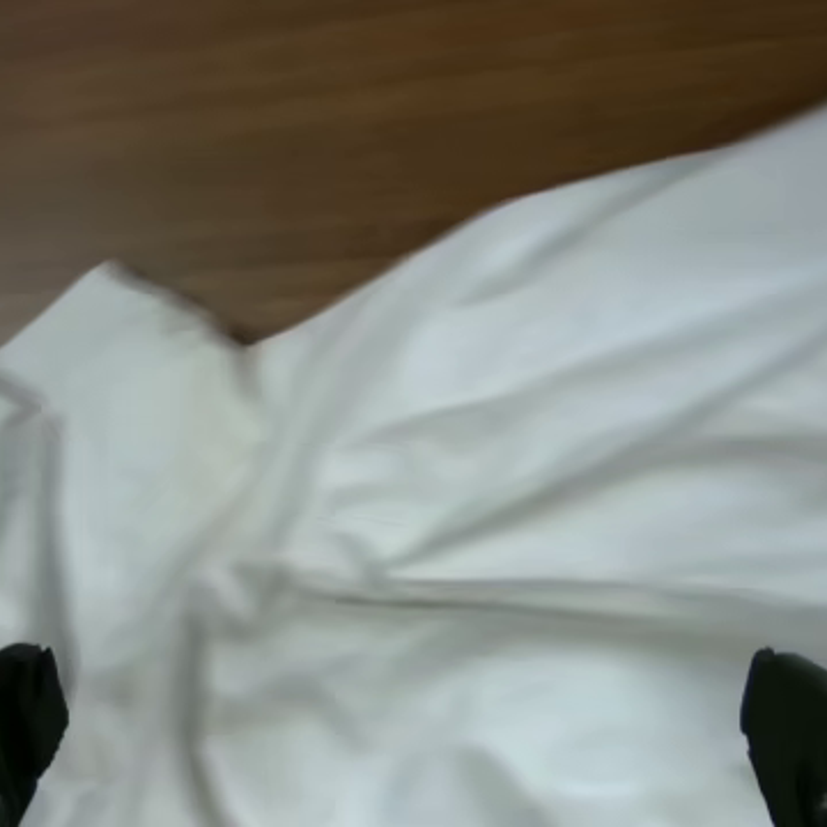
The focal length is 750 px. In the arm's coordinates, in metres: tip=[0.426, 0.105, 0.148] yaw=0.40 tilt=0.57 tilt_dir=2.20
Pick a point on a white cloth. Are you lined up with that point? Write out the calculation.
White cloth: pixel (405, 550)
Where the gripper would land: (471, 572)
Error right in the image ≈ -0.023 m
Error up in the image ≈ 0.007 m
Image right, in the arm's axes = (cos(yaw), sin(yaw)) = (cos(0.40), sin(0.40)) = (0.921, 0.389)
Image up, in the arm's axes = (-sin(yaw), cos(yaw)) = (-0.389, 0.921)
Move = error right · image right + error up · image up = -0.023 · (0.921, 0.389) + 0.007 · (-0.389, 0.921) = (-0.024, -0.002) m
Goal = tip + move = (0.426, 0.105) + (-0.024, -0.002) = (0.402, 0.103) m
Length of the move = √((-0.024)² + (-0.002)²) = 0.024 m
Lined up (within 0.02 m)? 0.024 ≥ 0.02, so no
